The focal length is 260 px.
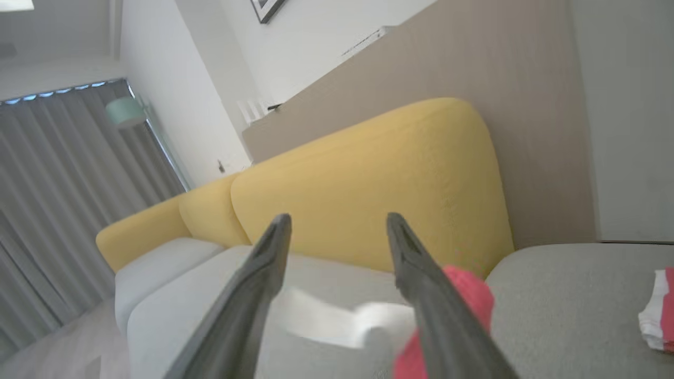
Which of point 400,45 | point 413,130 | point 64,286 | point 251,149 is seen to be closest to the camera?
point 413,130

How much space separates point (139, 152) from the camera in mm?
2763

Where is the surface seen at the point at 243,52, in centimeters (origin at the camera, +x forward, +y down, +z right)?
(160.4, -93.9, -58.8)

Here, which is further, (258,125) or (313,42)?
(258,125)

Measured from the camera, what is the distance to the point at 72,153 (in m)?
2.392

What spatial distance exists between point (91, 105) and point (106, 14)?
922mm

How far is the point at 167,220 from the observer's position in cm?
213.6

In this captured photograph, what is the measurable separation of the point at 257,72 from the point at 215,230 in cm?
103.2

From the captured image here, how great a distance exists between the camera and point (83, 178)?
243.3 cm

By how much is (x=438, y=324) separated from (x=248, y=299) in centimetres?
5.1

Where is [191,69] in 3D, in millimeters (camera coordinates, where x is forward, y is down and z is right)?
(1585, -824, -908)

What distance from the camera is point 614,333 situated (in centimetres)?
26.6

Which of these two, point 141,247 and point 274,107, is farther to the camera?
point 141,247

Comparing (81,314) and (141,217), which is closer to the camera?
(141,217)

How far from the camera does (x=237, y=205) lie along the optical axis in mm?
1243

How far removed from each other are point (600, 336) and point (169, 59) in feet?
7.797

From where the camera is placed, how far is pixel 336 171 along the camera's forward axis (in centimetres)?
66.2

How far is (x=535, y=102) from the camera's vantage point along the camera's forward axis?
558 mm

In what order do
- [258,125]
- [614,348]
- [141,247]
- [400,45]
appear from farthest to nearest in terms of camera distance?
[141,247], [258,125], [400,45], [614,348]

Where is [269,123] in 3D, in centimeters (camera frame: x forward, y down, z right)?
(131.6, -39.4, -34.4)

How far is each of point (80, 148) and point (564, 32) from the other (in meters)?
3.564

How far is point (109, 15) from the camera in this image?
210.5 cm

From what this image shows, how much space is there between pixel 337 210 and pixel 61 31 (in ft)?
10.206
